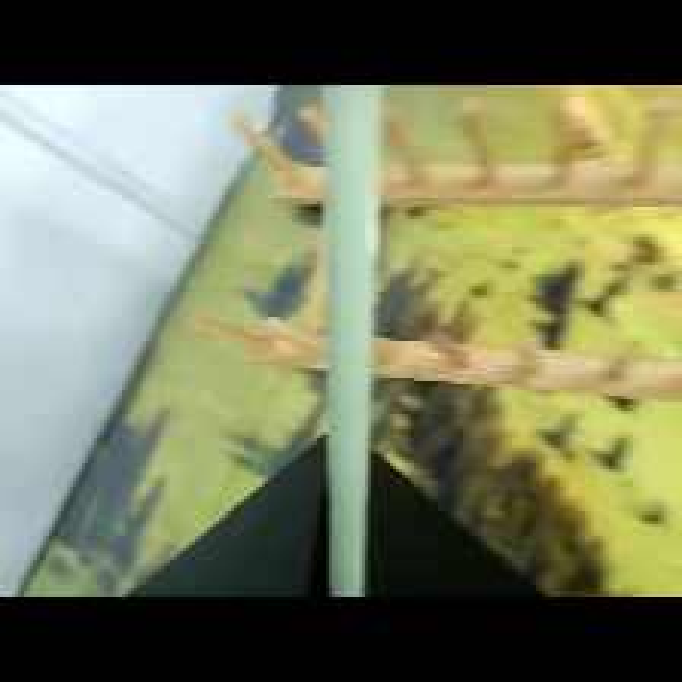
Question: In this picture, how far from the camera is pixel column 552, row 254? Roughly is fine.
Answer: about 38 cm

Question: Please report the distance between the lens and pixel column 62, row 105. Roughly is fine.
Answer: about 46 cm

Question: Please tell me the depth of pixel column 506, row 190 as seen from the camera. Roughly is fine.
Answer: about 39 cm

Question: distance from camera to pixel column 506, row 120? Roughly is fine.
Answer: about 42 cm

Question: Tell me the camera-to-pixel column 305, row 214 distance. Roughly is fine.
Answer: about 46 cm

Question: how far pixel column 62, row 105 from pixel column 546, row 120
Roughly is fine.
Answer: about 29 cm

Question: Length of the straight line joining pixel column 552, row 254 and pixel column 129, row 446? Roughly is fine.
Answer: about 29 cm

